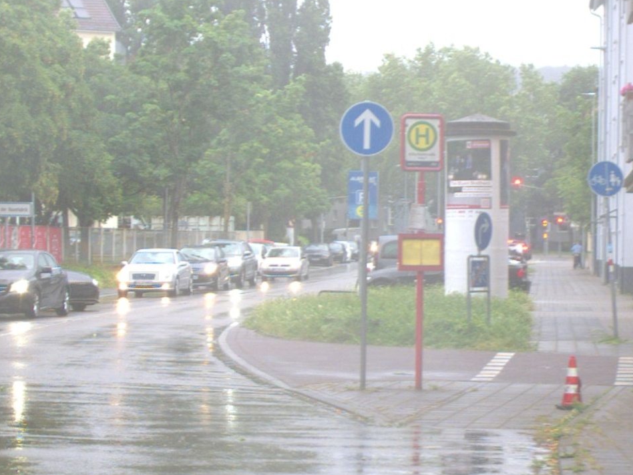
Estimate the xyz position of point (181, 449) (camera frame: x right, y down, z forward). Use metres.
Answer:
(-1.47, 2.30, 24.90)

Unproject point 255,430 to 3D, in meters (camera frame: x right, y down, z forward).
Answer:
(-0.67, 2.09, 24.95)

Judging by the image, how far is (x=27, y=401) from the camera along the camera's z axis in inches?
2592

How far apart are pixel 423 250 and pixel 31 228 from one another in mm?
41326

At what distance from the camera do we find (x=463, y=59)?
24897 mm

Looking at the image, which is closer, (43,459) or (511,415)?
(511,415)

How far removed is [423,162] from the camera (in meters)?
25.5

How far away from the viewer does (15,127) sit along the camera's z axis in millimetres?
64621

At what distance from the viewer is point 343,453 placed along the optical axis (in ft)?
81.6

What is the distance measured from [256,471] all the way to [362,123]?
13.0ft

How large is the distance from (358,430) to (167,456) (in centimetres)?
210

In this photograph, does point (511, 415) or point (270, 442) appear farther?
point (270, 442)

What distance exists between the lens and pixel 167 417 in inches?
978

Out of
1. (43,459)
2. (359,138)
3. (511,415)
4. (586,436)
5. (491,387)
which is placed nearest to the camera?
(586,436)

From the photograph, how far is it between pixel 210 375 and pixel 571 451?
7.61 meters

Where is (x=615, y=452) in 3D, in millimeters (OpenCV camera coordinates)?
(2299, 1637, 17541)

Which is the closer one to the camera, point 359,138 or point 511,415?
point 511,415

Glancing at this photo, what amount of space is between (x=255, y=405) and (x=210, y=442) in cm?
64

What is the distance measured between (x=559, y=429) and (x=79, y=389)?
6749 mm

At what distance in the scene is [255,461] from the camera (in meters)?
24.8

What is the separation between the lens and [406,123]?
25.0 m

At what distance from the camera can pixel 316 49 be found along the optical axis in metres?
25.0

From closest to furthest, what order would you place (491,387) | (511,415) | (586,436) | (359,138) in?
(586,436)
(511,415)
(359,138)
(491,387)
